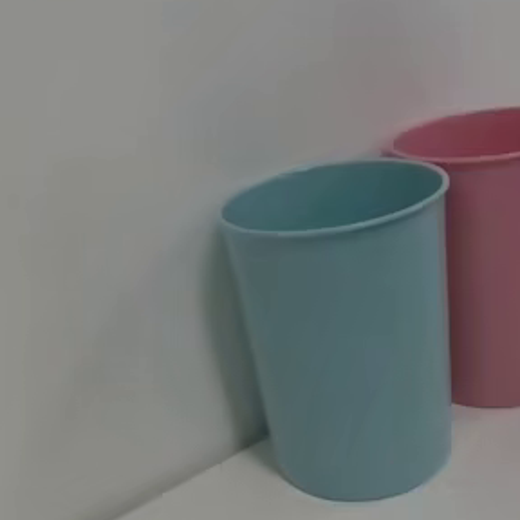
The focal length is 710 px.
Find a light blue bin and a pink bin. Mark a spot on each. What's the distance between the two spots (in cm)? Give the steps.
Light blue bin: pixel (343, 302), depth ~ 46.7 cm
Pink bin: pixel (519, 201), depth ~ 53.0 cm
Gap in the image plane ~ 16.1 cm
Depth gap = 53.0 - 46.7 = 6.3 cm
Distance = sqrt(gap in the image plane**2 + depth gap**2) = sqrt(16.1**2 + 6.3**2) = 17.3 cm
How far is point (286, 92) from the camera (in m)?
0.557
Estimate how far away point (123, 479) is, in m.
0.585
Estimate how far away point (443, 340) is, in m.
0.530
